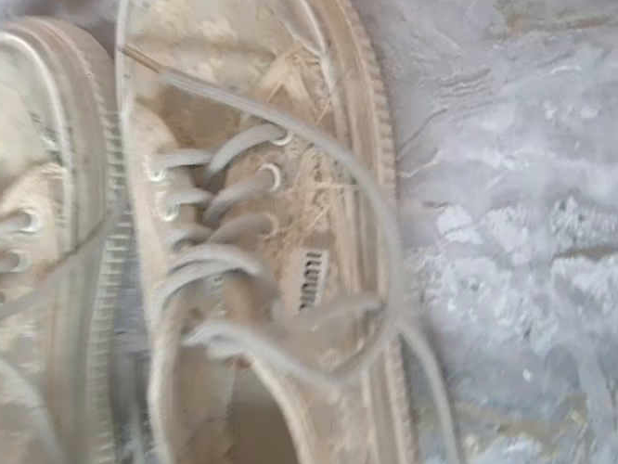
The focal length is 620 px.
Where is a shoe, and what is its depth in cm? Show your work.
Location: (251, 91)
Endpoints: (145, 309), (401, 254)
Apparent span = √((401 − 145)² + (309 − 254)²) = 262 px
Real span ≈ 8.7 cm
Depth = focal length × real span / apparent span = 620 × 8.7 / 262 = 20.6 cm
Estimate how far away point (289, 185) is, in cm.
21.1
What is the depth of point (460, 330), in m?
0.232
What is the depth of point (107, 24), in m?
0.304
